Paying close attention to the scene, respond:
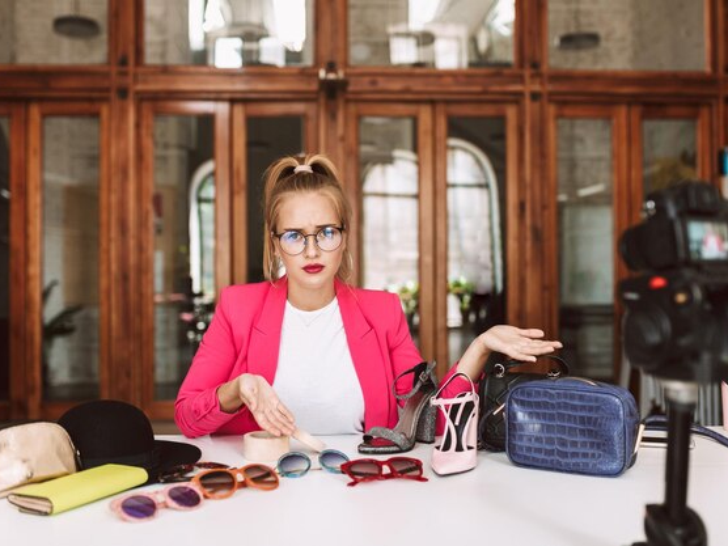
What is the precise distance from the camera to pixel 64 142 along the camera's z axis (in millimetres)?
4319

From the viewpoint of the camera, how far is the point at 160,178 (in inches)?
170

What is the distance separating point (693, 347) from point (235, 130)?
3908 millimetres

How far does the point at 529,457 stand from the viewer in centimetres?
130

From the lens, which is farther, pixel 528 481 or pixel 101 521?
pixel 528 481

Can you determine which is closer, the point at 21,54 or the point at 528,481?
the point at 528,481

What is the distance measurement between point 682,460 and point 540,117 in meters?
3.85

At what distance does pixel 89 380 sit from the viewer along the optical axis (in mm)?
4285

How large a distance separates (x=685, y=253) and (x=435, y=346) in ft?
11.9

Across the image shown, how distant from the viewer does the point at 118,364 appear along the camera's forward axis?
13.8 ft

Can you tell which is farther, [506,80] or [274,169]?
[506,80]

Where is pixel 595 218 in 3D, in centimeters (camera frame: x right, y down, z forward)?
(150, -36, 440)

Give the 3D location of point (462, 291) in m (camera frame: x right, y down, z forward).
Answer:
(0.63, 0.12, 4.37)

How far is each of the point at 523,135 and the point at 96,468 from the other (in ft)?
12.1

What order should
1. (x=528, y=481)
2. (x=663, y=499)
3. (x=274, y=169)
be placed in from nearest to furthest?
1. (x=663, y=499)
2. (x=528, y=481)
3. (x=274, y=169)

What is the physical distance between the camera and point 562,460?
126cm

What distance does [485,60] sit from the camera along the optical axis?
4348 mm

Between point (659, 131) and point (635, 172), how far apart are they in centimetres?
32

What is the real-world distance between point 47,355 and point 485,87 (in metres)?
3.22

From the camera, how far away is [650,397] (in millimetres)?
4025

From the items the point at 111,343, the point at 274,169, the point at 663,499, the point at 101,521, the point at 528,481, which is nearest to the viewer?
the point at 663,499

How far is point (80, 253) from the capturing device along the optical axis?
4.30 m

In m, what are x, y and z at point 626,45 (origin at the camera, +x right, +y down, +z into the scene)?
(1.70, -1.47, 4.38)
